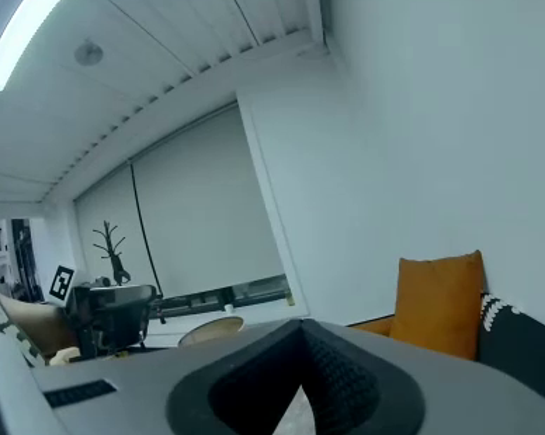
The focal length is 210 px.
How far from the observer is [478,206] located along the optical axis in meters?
0.519

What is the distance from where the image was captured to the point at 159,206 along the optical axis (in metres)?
2.364

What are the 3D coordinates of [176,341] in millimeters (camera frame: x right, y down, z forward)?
(-1031, 1270, 1971)

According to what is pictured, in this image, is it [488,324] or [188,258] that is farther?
[188,258]

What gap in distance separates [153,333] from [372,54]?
126.95 inches

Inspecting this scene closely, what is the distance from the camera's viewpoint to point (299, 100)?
1700 mm

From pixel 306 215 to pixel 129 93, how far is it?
85.61 inches

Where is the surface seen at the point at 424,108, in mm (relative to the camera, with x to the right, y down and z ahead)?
(607, -457, 681)

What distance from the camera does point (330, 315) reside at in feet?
5.442

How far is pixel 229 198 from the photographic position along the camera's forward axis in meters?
2.030

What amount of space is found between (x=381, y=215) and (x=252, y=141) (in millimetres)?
1265

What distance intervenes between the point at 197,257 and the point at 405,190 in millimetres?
2001

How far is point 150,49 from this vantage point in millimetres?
1455

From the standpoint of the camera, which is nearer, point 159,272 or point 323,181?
point 323,181

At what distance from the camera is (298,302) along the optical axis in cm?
174.4

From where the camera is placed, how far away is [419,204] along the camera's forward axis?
989 mm

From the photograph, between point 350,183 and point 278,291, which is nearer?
point 350,183
